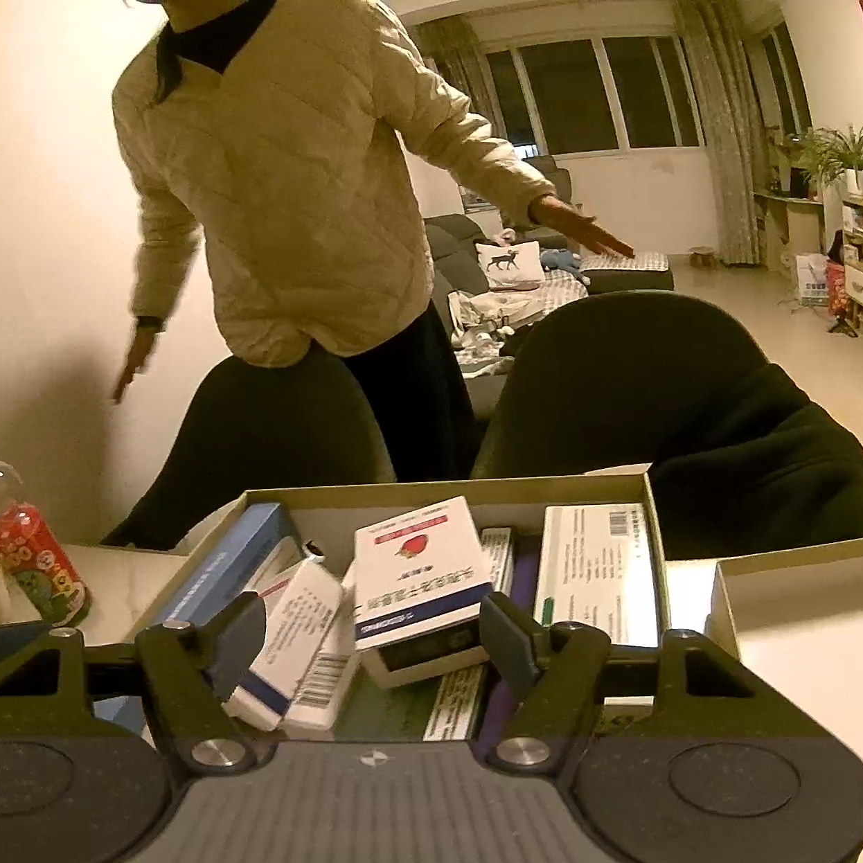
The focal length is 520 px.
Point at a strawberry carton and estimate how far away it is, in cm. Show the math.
Location: (420, 575)
Endpoints: (353, 614), (490, 574)
Size in pixels = √((490 - 353)² + (614 - 574)²) = 143 px
True size ≈ 6.0 cm
Distance = focal length · true size / size in pixels = 520 · 6.0 / 143 = 21.8 cm
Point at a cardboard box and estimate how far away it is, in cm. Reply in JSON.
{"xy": [437, 496], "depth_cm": 28.4}
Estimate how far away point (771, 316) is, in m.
2.391
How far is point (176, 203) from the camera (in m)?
0.669
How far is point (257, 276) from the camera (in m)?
0.672
